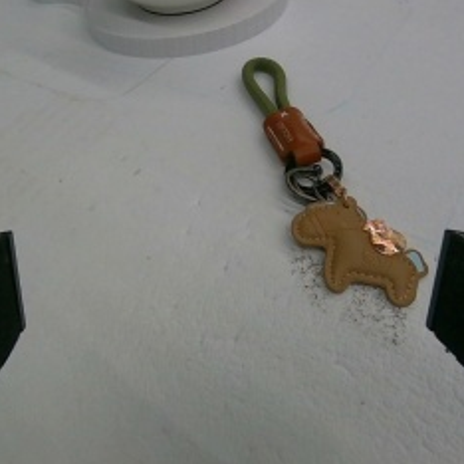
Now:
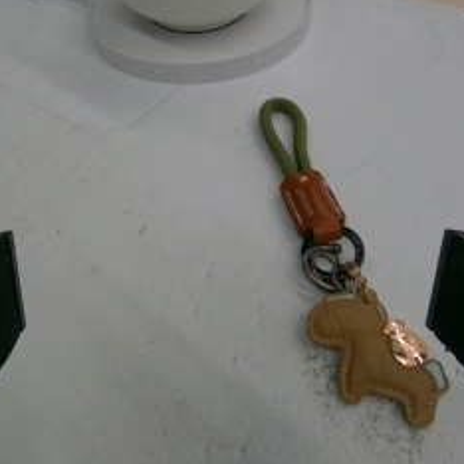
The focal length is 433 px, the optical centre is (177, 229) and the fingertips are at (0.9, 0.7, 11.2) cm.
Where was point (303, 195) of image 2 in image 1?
[283, 126]
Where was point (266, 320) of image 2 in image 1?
[255, 233]
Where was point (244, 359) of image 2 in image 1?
[236, 266]
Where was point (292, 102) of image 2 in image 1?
[272, 59]
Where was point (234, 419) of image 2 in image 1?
[228, 312]
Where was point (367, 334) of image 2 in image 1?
[349, 231]
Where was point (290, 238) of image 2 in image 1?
[274, 167]
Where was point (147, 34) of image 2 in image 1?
[139, 19]
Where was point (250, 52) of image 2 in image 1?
[233, 23]
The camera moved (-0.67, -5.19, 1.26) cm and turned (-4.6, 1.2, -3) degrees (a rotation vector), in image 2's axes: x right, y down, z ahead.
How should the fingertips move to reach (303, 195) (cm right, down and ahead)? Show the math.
Same point in image 1: (283, 126)
Lens distortion: small
Corrected for the turn = (283, 126) rotated by (4.6, -1.2, 3) degrees = (282, 95)
Shift in y = 95 - 195 = -100 px
Pixels from centre = 95 - 229 = -134 px
Depth = (focal length * move down - pixels from centre * move ahead) / shift = (433 * (-5.19) - (-134) * 1.26) / (-100) = (-2247.27 - (-168.84)) / (-100) = -2078.43 / (-100) = 20.8 cm
Right of the camera = (x - centre x) * depth / focal length = (303 - 177) * 20.8 / 433 = 6.1 cm
Down from the camera = (y - centre y) * depth / focal length = (195 - 229) * 20.8 / 433 = -1.6 cm
Offset = (right, down, depth) - fingertips = (6.1, -1.6, 20.8) - (0.9, 0.7, 11.2) = (5.2, -2.3, 9.6) cm
Is that point where the fingertips would close? no
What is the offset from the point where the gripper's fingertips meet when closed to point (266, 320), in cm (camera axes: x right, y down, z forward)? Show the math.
Same point in image 1: (255, 233)
Lens distortion: small
Corrected for the turn = (255, 233) rotated by (4.6, -1.2, 3) degrees = (246, 202)
Shift in y = 202 - 320 = -118 px
Pixels from centre = 202 - 229 = -27 px
Depth = (focal length * move down - pixels from centre * move ahead) / shift = (433 * (-5.19) - (-27) * 1.26) / (-118) = (-2247.27 - (-34.02)) / (-118) = -2213.25 / (-118) = 18.8 cm
Right of the camera = (x - centre x) * depth / focal length = (266 - 177) * 18.8 / 433 = 3.9 cm
Down from the camera = (y - centre y) * depth / focal length = (320 - 229) * 18.8 / 433 = 4.0 cm
Offset = (right, down, depth) - fingertips = (3.9, 4.0, 18.8) - (0.9, 0.7, 11.2) = (3.0, 3.3, 7.6) cm
Is that point where the fingertips would close? no
